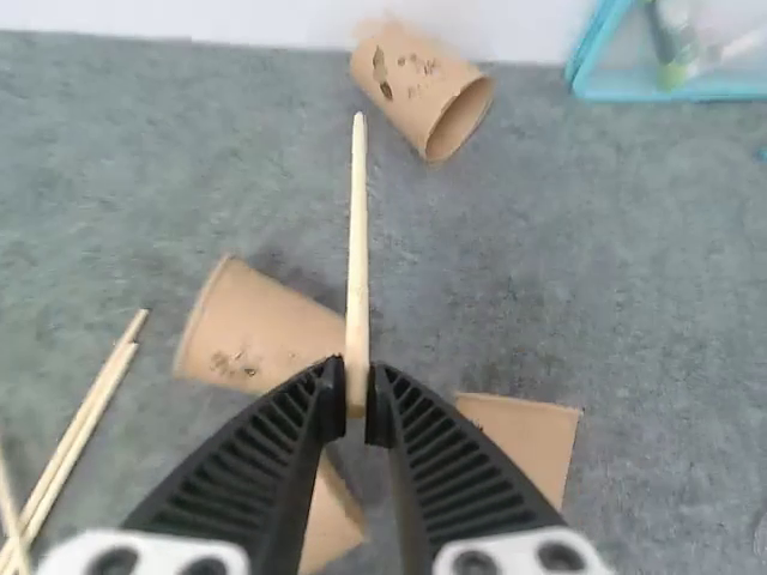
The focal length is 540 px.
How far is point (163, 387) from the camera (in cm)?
32.2
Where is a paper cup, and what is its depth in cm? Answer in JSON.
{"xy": [433, 95], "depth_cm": 35.2}
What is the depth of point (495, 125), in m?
0.434
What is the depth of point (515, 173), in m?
0.421
